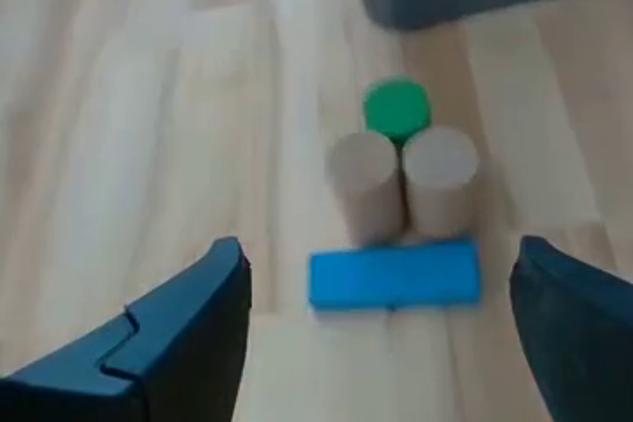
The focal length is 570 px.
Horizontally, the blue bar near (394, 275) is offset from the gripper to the right.
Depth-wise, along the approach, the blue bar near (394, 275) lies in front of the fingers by twelve centimetres.
